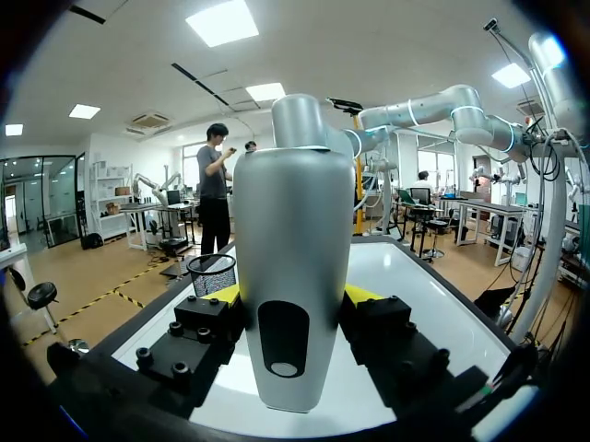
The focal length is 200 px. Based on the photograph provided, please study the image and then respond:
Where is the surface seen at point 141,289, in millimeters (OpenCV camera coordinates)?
(-1655, 809, 1503)

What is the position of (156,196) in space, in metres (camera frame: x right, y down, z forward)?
(-2.250, -0.298, 2.579)

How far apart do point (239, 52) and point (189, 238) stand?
10.711 feet

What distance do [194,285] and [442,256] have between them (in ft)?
9.79

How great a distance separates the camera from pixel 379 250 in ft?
1.97

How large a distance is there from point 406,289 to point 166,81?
3344 mm

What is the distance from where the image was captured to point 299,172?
0.07 meters

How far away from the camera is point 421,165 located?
15.904 ft

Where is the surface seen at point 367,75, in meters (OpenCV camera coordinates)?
(1.098, -2.123, 2.240)

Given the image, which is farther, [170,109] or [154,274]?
[170,109]

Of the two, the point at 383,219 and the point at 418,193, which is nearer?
the point at 383,219

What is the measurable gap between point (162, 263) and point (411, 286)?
9.488 feet

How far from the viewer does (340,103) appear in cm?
143.1

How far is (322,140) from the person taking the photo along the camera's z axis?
0.33 m

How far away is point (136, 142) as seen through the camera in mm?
3676

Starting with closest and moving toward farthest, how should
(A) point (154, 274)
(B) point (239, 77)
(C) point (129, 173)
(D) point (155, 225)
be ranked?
(D) point (155, 225) < (A) point (154, 274) < (B) point (239, 77) < (C) point (129, 173)

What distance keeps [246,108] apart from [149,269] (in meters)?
3.50

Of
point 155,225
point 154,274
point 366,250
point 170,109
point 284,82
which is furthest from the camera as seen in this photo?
point 170,109

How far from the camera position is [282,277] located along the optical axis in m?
0.08

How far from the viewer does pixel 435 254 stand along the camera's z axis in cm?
221.5

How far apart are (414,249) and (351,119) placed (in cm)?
340.3

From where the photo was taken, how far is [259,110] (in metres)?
3.65

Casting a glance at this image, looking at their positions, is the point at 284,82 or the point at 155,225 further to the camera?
the point at 284,82
